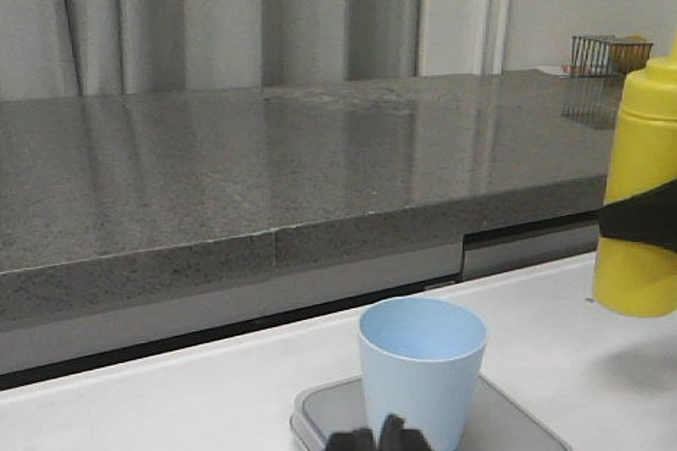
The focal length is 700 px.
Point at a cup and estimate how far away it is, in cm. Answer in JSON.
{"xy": [422, 345], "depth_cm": 44.9}
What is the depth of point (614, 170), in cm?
48.2
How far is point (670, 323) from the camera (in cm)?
68.2
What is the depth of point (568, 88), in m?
1.273
